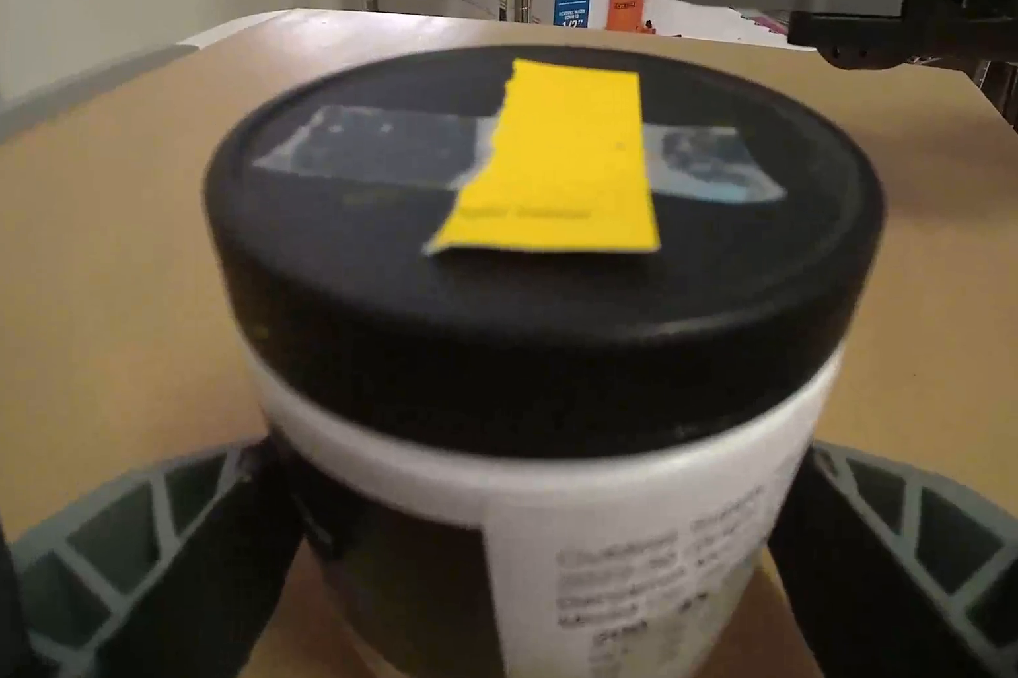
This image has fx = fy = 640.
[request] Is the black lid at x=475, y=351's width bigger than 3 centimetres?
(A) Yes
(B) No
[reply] (A) Yes
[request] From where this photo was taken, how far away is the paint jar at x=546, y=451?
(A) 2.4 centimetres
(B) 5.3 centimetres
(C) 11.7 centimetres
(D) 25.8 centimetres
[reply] (B) 5.3 centimetres
